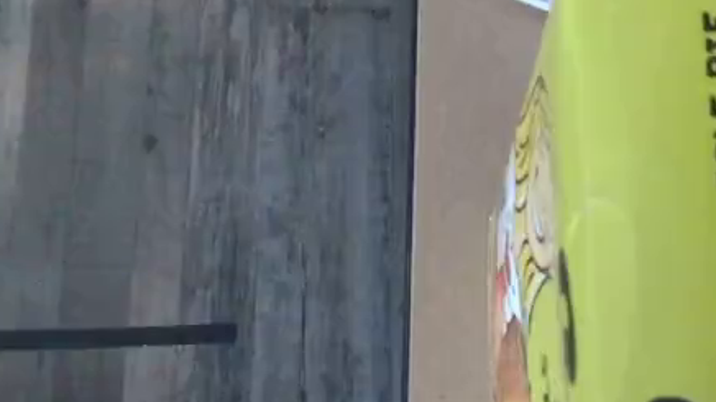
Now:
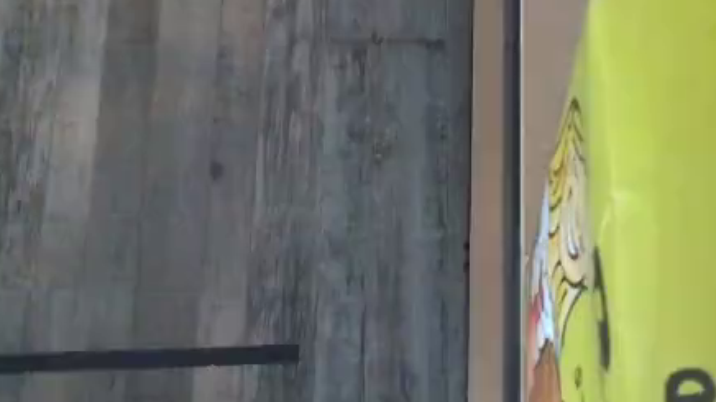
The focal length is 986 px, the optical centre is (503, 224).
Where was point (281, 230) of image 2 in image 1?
[219, 205]
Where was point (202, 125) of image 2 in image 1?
[136, 95]
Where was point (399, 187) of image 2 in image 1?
[343, 161]
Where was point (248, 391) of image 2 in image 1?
[183, 371]
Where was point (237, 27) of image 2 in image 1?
out of view
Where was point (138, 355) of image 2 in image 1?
[67, 334]
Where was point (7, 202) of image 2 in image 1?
out of view
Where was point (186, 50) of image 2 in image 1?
[119, 16]
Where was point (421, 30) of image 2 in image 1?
out of view
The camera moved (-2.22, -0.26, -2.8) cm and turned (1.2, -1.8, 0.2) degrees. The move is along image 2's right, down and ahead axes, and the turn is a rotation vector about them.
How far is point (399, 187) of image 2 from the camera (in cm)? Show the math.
Same point in image 1: (343, 161)
Lens distortion: small
Without the rotation = (343, 161) rotated by (-1.2, 1.8, -0.2) degrees = (375, 182)
Disparity in x = 375 - 399 = -24 px
Pixels from centre = 375 - 503 = -128 px
Depth = (focal length * move right - pixels from centre * move ahead) / disparity = (986 * (-2.22) - (-128) * (-2.8)) / (-24) = (-2188.92 - 358.4) / (-24) = -2547.32 / (-24) = 106.1 cm
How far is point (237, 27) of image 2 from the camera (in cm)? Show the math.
Same point in image 1: out of view, so can't triangulate
Estimated depth ~ 109.8 cm
